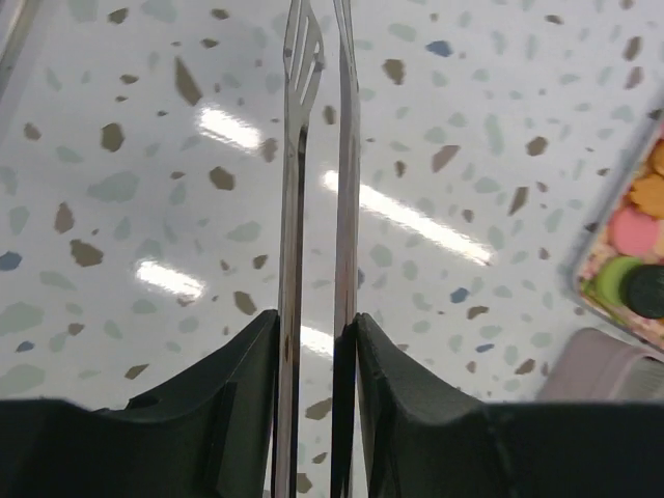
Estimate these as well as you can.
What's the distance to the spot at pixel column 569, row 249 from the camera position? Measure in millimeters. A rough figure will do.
342mm
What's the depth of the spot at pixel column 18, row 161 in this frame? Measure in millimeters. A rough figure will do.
261mm
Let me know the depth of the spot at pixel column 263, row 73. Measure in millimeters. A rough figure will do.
279mm
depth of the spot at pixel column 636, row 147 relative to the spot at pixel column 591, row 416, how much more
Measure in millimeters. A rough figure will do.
305mm
